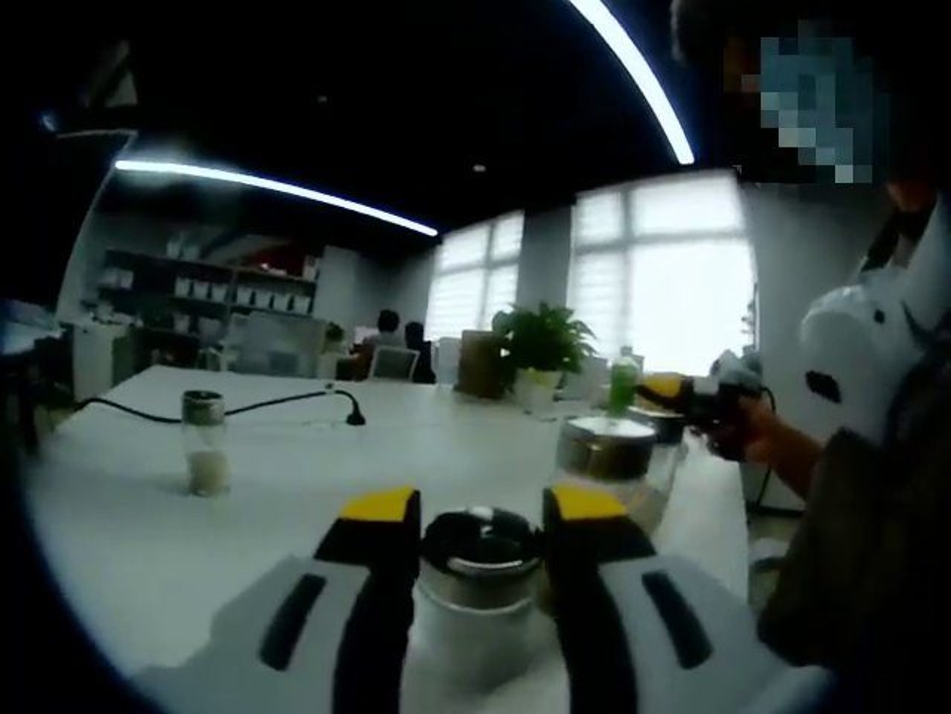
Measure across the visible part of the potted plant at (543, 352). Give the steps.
Actual size ~ 30.9 cm
Edges: (503, 362), (588, 342)
Size in pixels = sqrt((588 - 503)**2 + (362 - 342)**2) = 87 px
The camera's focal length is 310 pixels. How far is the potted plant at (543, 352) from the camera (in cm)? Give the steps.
Depth = focal length * actual size / size in pixels = 310 * 30.9 / 87 = 110.1 cm
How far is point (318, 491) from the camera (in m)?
0.257
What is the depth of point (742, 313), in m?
1.712
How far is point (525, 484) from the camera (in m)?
0.365
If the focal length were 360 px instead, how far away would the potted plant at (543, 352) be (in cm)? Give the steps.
Depth = focal length * actual size / size in pixels = 360 * 30.9 / 87 = 127.9 cm
